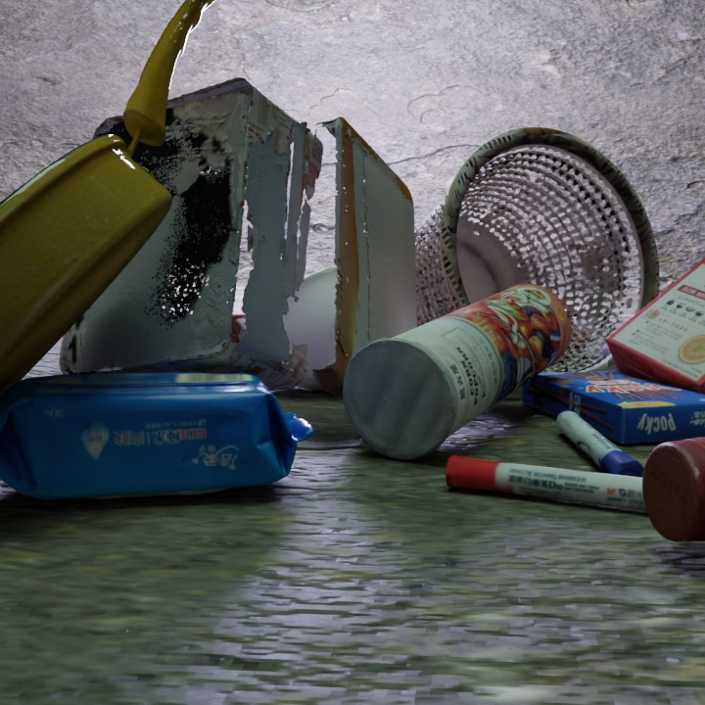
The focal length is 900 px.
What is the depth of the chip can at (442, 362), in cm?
59.7
